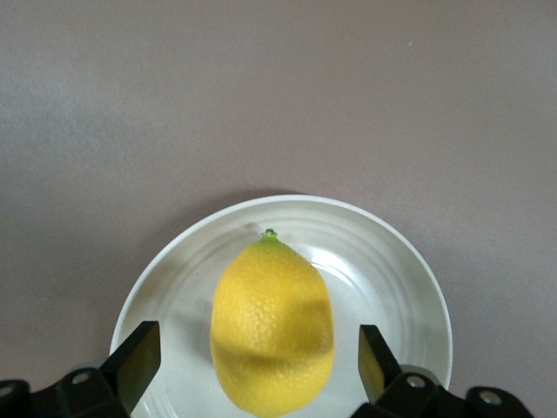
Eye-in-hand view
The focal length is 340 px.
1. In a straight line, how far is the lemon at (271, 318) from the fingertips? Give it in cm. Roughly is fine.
about 2cm
